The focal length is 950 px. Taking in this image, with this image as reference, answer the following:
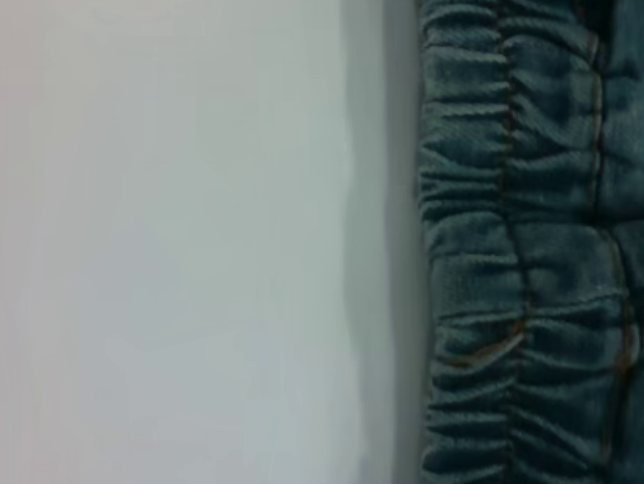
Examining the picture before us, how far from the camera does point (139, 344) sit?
181 millimetres

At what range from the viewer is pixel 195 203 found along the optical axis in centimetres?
19.1

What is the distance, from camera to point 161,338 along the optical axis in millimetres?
184

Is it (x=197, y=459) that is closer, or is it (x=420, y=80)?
(x=197, y=459)

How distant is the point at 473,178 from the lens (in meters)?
0.217

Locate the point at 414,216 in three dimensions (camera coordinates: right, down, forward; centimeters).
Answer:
(2.1, -0.6, 21.4)

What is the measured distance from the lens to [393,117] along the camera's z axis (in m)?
0.216

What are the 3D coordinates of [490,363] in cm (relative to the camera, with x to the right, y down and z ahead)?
(3.6, 2.6, 20.4)

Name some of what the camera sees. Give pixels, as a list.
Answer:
- gathered band (516, 292)

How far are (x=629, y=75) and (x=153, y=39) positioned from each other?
112 millimetres

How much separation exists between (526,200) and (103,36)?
10.0 cm

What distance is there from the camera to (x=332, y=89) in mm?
210

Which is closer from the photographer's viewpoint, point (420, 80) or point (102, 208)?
point (102, 208)

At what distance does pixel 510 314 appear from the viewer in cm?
20.6

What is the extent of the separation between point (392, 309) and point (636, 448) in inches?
2.42

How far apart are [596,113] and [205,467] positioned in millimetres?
122

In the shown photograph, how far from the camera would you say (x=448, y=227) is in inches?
8.32
